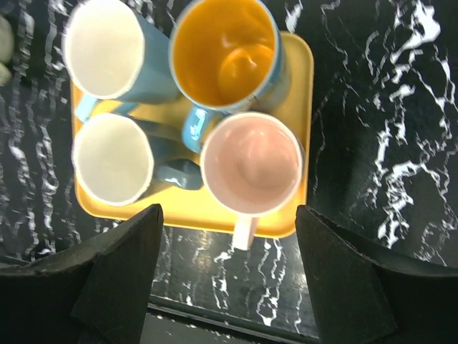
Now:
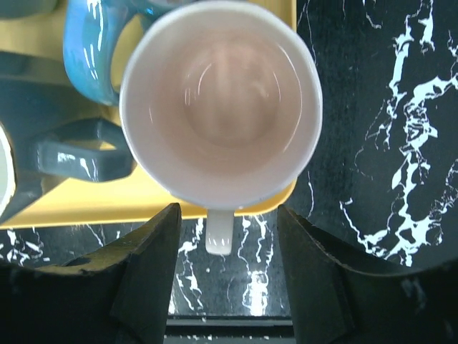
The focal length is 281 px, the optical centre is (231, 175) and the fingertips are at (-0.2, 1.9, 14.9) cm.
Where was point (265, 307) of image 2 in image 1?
[274, 318]
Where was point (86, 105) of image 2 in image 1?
[182, 151]
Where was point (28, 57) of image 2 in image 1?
[157, 123]
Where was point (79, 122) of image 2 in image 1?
[178, 160]
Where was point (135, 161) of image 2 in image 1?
[203, 183]
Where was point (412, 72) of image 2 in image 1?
[391, 156]
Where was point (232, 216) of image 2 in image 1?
[255, 229]
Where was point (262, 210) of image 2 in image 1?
[279, 235]
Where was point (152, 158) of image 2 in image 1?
[212, 183]
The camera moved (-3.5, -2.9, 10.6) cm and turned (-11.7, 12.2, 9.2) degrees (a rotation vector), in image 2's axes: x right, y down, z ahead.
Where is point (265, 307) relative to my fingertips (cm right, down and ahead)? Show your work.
Match in image 1: (274, 318)
Lens distortion: small
Corrected for the turn = (274, 318) rotated by (11.7, -12.2, -9.2) degrees = (229, 247)
Disparity in y = 247 - 307 = -60 px
Pixels from centre = 247 - 175 = 72 px
Depth = (focal length * move down - pixels from centre * move ahead) / disparity = (281 * (-2.9) - 72 * 10.6) / (-60) = (-814.9 - 763.2) / (-60) = -1578.1 / (-60) = 26.3 cm
Right of the camera = (x - centre x) * depth / focal length = (265 - 231) * 26.3 / 281 = 3.2 cm
Down from the camera = (y - centre y) * depth / focal length = (307 - 175) * 26.3 / 281 = 12.4 cm
From the fingertips = (right, down, depth) - fingertips = (3.2, 12.4, 26.3) - (-0.2, 1.9, 14.9) = (3.4, 10.5, 11.4) cm
If I closed now, would that point be between the fingertips? no
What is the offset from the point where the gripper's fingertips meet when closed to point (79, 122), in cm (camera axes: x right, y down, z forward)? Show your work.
Match in image 1: (178, 160)
Lens distortion: small
Corrected for the turn = (178, 160) rotated by (11.7, -12.2, -9.2) degrees = (103, 113)
Disparity in x = 103 - 79 = 24 px
Pixels from centre = 103 - 231 = -128 px
Depth = (focal length * move right - pixels from centre * move ahead) / disparity = (281 * (-3.5) - (-128) * 10.6) / 24 = (-983.5 - (-1356.8)) / 24 = 373.3 / 24 = 15.6 cm
Right of the camera = (x - centre x) * depth / focal length = (79 - 231) * 15.6 / 281 = -8.4 cm
Down from the camera = (y - centre y) * depth / focal length = (122 - 175) * 15.6 / 281 = -2.9 cm
From the fingertips = (right, down, depth) - fingertips = (-8.4, -2.9, 15.6) - (-0.2, 1.9, 14.9) = (-8.2, -4.8, 0.7) cm
If I closed now, would that point be between the fingertips? no
